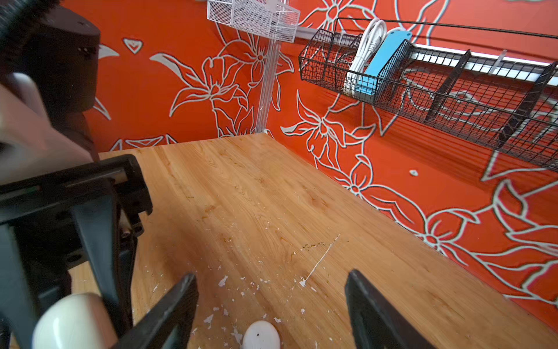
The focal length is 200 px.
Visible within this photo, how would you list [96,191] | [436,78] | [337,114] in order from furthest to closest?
[337,114] > [436,78] > [96,191]

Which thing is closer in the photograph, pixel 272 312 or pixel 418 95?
pixel 272 312

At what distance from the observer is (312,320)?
0.999ft

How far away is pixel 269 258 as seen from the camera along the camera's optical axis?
14.86 inches

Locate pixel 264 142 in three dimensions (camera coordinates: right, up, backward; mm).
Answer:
(-34, 100, -820)

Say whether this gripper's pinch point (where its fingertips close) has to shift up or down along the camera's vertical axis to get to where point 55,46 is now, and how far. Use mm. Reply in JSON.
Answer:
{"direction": "up", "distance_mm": 125}

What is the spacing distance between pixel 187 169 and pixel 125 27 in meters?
0.367

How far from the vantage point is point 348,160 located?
66.9 centimetres

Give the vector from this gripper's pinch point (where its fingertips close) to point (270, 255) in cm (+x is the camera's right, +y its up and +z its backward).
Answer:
(-0.2, -10.9, -29.0)

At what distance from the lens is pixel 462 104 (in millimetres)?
439

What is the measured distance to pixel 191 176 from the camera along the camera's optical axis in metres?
0.533

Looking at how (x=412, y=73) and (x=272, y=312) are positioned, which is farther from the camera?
(x=412, y=73)

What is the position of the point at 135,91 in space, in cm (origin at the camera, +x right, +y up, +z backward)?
(-39.9, 21.1, -57.3)

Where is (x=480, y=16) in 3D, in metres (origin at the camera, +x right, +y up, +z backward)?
(0.423, 0.287, -0.395)

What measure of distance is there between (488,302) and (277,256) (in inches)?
17.55

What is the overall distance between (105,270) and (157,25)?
64.0cm

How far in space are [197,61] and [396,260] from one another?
0.772 metres

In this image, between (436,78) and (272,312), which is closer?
(272,312)

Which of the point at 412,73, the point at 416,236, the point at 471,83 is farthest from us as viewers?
the point at 416,236

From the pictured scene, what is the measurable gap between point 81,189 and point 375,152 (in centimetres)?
65.1

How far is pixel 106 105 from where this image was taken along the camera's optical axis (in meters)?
0.544

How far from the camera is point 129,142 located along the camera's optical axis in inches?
24.48

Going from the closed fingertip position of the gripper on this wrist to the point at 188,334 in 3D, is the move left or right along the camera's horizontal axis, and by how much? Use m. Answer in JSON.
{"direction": "left", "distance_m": 0.035}

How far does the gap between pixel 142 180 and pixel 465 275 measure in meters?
0.660

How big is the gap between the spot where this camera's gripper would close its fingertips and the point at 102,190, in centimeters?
11.6

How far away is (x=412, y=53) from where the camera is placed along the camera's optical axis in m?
0.464

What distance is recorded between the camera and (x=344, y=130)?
661mm
